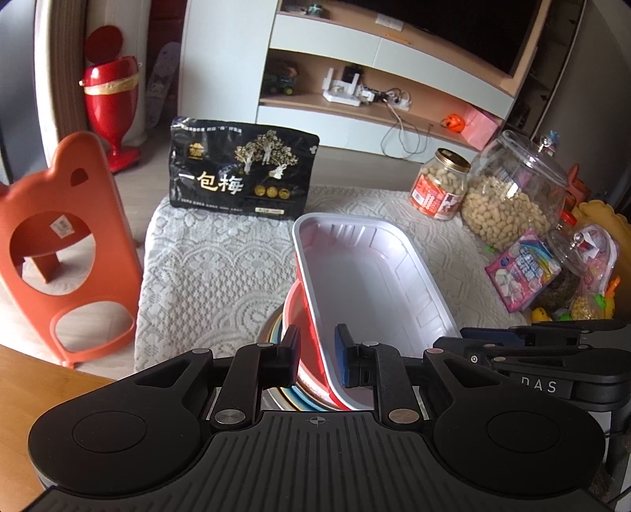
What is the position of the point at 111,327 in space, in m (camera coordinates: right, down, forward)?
(-0.583, 0.193, 0.680)

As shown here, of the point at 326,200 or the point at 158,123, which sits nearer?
the point at 326,200

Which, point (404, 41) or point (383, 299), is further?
point (404, 41)

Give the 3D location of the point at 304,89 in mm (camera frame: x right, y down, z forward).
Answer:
(-74, -1116, 1707)

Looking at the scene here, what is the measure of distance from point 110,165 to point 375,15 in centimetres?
168.0

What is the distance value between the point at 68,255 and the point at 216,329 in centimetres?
89.4

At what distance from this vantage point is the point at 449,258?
557mm

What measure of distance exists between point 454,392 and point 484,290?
1.772 feet

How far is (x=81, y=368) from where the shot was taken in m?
0.57

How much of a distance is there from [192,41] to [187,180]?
4.098ft

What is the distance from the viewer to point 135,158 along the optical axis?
1211 millimetres

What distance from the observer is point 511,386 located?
6.3cm

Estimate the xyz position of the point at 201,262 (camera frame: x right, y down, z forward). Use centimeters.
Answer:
(-16.8, 0.4, 41.2)

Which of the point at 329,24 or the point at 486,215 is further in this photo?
the point at 329,24

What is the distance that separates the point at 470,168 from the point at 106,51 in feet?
4.90

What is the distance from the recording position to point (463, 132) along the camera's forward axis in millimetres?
1984

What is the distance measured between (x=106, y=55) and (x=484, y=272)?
1.62 m

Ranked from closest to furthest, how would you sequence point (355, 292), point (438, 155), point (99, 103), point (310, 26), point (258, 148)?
1. point (355, 292)
2. point (258, 148)
3. point (438, 155)
4. point (99, 103)
5. point (310, 26)

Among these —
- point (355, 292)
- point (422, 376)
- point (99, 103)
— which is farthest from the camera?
point (99, 103)

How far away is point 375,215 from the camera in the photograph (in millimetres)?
598

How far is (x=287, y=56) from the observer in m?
1.48

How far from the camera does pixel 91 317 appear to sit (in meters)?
0.68

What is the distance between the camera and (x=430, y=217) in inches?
25.46
